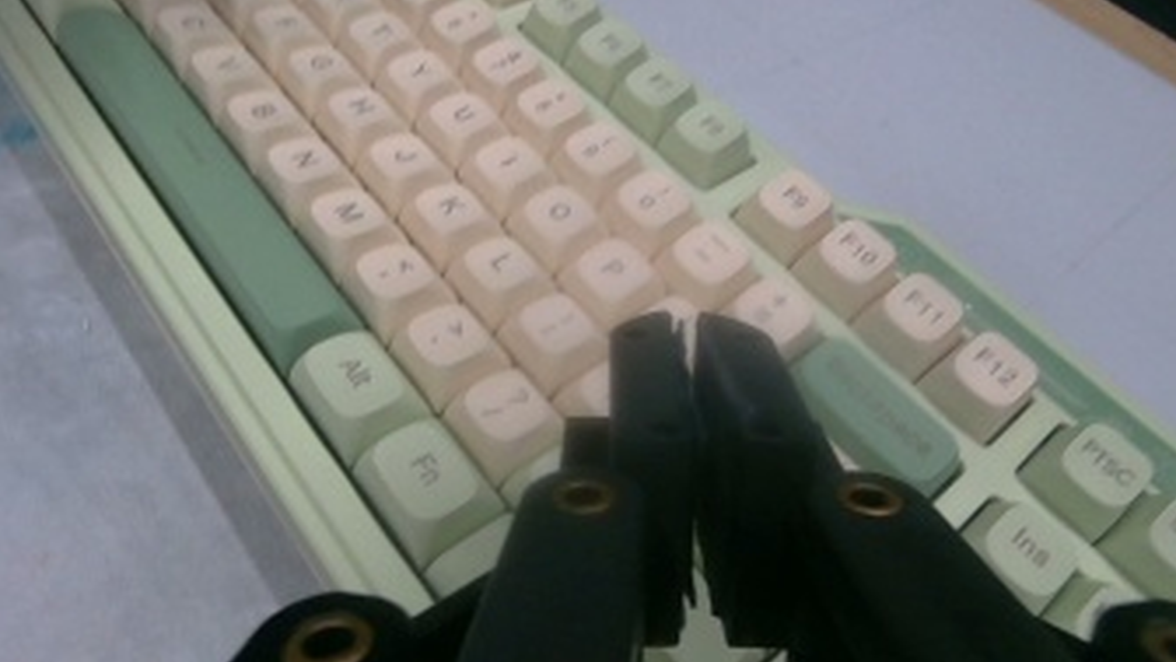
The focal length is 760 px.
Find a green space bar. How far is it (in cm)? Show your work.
Pixel: (292, 306)
Edges: (164, 207), (234, 155)
Size in the image = √((234 − 164)² + (207 − 155)²) = 87 px
Actual size ≈ 1.8 cm
Distance from the camera = focal length × actual size / size in the image = 760 × 1.8 / 87 = 15.7 cm
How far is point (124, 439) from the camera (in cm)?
15.2
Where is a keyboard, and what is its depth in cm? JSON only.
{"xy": [407, 173], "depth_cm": 16.8}
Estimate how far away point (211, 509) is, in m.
0.15
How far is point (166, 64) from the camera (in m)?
0.18
